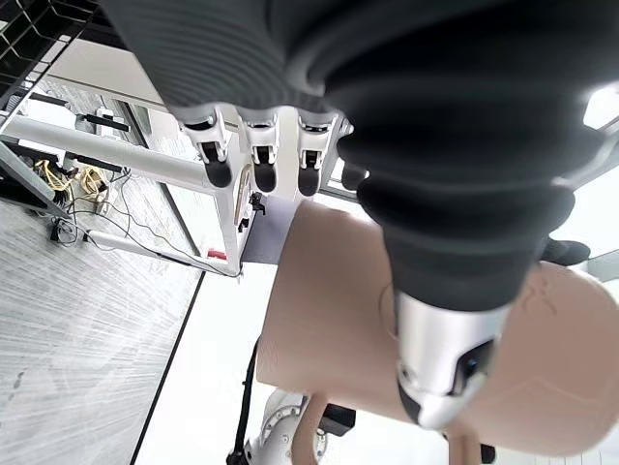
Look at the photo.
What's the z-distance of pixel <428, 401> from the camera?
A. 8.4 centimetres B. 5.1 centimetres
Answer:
A. 8.4 centimetres
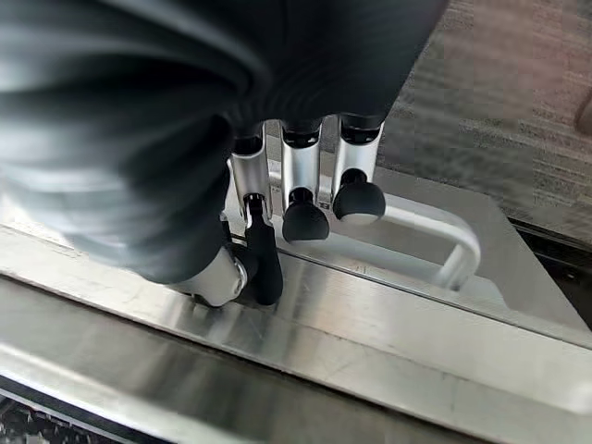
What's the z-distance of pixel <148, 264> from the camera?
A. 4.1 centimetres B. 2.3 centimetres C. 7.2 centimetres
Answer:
C. 7.2 centimetres
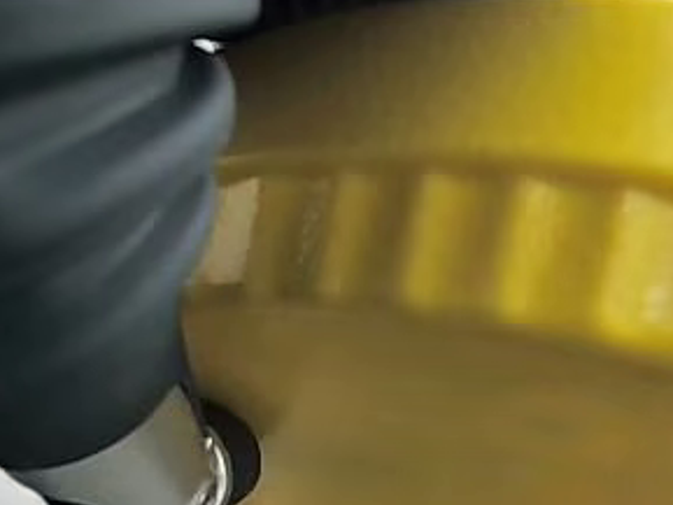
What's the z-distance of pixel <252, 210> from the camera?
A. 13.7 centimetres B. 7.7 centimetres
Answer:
B. 7.7 centimetres
